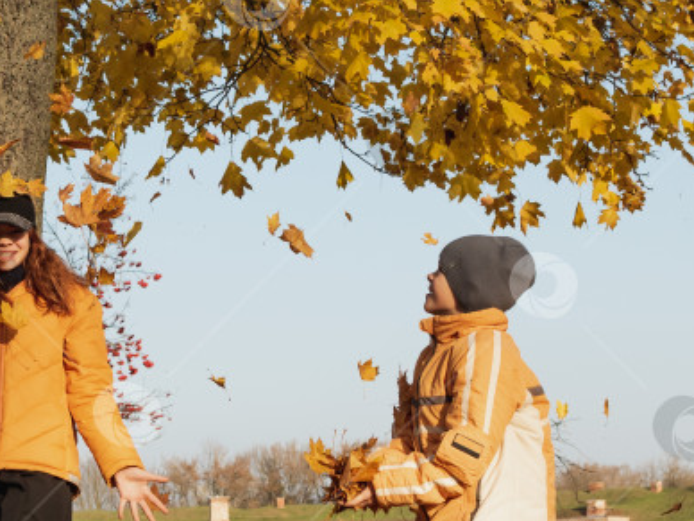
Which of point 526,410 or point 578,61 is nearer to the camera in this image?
point 526,410

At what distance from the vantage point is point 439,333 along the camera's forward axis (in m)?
3.88

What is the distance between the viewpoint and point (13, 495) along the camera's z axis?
3868 millimetres

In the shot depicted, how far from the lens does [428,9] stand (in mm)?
6640

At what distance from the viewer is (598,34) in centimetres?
821

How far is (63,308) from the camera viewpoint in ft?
13.3

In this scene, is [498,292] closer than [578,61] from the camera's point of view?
Yes

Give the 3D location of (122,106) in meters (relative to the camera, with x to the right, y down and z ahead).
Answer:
(-1.75, -1.20, 8.86)

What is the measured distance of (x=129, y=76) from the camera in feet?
23.3

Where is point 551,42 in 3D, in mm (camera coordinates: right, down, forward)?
(1174, -1261, 6875)

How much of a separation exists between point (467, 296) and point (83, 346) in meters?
1.39

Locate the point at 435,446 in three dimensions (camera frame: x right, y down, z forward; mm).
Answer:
(281, 599, 3718)

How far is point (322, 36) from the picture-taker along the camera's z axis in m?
7.13

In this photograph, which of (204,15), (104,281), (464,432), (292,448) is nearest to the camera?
(464,432)

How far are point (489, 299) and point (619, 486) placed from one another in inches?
2221

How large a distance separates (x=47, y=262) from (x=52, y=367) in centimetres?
41

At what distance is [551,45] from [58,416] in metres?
4.04

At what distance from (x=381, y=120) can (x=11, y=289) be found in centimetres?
557

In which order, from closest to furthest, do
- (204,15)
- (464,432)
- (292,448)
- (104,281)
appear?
(464,432) → (104,281) → (204,15) → (292,448)

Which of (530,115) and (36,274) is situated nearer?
(36,274)

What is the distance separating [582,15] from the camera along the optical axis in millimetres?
7865

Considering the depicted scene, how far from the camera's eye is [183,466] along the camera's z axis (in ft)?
187

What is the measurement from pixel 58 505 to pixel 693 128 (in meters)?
6.53
